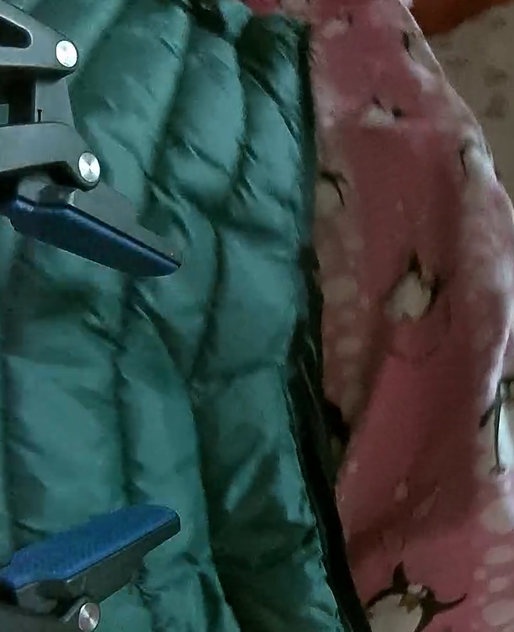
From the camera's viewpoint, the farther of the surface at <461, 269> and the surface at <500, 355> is the surface at <461, 269>.
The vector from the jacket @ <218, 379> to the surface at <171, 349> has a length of 3 cm.
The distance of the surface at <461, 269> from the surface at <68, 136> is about 22 cm.
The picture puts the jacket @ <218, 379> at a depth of 17 cm.
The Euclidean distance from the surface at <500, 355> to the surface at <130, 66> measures 23 cm.
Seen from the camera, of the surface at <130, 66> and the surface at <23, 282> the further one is the surface at <130, 66>.
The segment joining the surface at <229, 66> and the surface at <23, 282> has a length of 15 cm.
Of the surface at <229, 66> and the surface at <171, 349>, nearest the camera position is the surface at <171, 349>.
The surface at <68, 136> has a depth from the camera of 7 cm.
